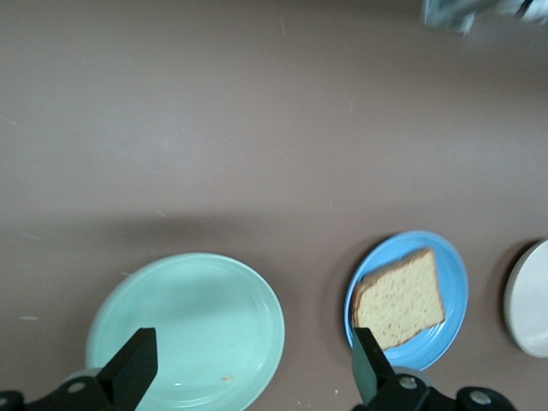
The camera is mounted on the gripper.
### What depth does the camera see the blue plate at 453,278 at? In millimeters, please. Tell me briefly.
In camera coordinates, the blue plate at 453,278 has a depth of 483 millimeters.

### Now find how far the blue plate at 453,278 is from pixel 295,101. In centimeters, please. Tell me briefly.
The segment joining pixel 295,101 and the blue plate at 453,278 has a length of 34.1 centimeters.

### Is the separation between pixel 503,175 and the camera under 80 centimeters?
Yes

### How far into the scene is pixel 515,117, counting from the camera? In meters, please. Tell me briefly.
Pixel 515,117 sits 0.511 meters from the camera.

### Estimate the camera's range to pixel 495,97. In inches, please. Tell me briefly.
The distance from the camera to pixel 495,97 is 19.4 inches.

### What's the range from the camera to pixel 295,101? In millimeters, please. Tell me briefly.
Pixel 295,101 sits 393 millimeters from the camera.

